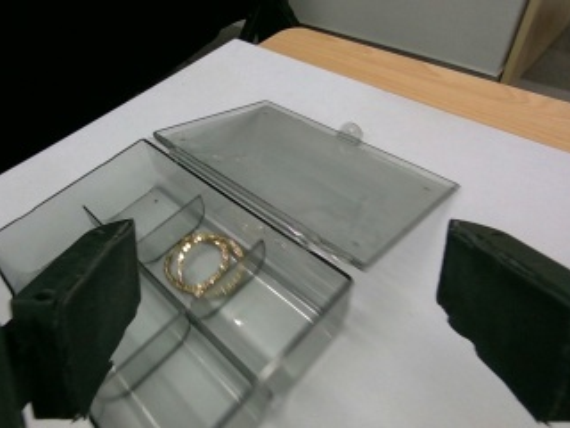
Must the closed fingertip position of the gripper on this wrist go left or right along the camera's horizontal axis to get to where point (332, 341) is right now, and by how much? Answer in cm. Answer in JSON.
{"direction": "right", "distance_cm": 2.5}

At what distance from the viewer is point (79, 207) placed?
25.5cm

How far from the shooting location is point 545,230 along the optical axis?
0.249 m

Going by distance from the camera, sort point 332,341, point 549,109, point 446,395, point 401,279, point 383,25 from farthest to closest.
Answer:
point 383,25
point 549,109
point 401,279
point 332,341
point 446,395

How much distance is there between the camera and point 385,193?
0.262m

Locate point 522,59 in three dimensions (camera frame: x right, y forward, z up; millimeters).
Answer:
(755, 1292, 493)

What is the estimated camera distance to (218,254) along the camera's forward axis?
0.822 ft

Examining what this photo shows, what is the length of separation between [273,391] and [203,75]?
334 mm

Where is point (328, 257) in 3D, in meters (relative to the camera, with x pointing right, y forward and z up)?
(0.021, 0.194, -0.022)

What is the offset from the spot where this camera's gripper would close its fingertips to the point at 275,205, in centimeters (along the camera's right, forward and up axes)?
(-0.6, 11.0, 1.1)

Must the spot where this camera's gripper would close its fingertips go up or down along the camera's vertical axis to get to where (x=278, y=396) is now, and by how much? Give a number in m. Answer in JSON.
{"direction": "down", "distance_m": 0.084}

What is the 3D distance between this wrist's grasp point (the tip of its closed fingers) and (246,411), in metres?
0.091

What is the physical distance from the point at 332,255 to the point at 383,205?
0.071 m

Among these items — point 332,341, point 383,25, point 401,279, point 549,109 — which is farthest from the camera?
point 383,25

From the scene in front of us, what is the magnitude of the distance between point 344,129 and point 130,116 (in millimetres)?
207

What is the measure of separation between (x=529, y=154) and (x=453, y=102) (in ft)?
0.339

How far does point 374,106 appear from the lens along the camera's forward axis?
347 mm

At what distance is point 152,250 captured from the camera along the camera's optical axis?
0.798ft

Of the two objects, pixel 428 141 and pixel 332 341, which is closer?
pixel 332 341

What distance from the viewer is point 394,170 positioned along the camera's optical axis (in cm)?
28.5

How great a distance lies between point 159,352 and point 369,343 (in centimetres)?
11.2

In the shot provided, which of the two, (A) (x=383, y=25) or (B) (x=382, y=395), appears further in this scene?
(A) (x=383, y=25)

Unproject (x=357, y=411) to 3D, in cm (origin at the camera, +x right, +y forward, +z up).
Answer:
(3.4, 18.8, -9.4)

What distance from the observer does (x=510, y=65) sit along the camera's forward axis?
1.257m

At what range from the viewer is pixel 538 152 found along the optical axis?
29.4 cm

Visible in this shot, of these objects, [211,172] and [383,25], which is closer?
[211,172]

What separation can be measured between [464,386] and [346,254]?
0.084 m
